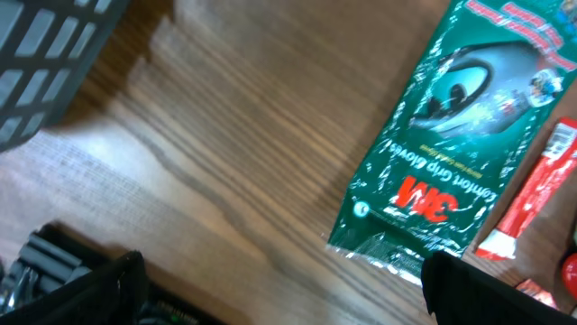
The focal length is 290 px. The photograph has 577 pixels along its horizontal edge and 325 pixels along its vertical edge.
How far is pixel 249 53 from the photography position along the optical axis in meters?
0.25

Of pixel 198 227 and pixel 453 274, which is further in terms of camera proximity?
pixel 198 227

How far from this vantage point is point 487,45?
0.23 m

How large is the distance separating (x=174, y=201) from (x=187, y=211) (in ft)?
0.05

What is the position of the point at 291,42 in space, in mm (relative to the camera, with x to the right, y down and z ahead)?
(2, -102, 247)

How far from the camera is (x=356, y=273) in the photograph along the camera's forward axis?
0.993 feet

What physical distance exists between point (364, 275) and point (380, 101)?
0.18m

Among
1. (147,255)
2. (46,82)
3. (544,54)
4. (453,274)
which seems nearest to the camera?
(453,274)

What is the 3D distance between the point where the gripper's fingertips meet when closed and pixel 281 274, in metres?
0.22

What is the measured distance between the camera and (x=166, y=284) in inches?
11.72

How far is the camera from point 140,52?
9.62 inches

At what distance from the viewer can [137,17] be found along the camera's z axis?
0.780ft

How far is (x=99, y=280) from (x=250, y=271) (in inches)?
9.37

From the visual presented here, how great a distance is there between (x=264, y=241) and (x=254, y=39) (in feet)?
0.61

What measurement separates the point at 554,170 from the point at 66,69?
0.41 m

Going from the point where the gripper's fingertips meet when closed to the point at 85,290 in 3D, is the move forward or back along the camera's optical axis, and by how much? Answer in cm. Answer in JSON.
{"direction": "back", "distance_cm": 2.7}

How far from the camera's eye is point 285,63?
251 millimetres

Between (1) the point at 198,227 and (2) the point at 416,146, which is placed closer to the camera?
(2) the point at 416,146

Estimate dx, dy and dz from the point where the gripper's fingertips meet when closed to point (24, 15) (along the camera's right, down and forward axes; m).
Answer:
(-0.124, -0.103, 0.042)

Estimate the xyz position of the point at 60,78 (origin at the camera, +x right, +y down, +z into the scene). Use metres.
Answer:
(-0.154, -0.057, 0.195)

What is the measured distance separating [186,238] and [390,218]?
0.650 feet

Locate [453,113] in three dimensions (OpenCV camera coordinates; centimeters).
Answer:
(14.0, -4.3, 24.9)

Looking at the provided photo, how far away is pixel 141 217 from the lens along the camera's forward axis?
0.916 feet

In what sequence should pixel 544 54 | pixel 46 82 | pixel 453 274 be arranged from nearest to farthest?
pixel 453 274
pixel 46 82
pixel 544 54

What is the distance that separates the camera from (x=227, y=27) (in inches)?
9.54

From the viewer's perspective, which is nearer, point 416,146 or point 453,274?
point 453,274

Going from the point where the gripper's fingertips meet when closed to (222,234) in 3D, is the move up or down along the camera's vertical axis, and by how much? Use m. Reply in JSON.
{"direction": "down", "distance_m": 0.036}
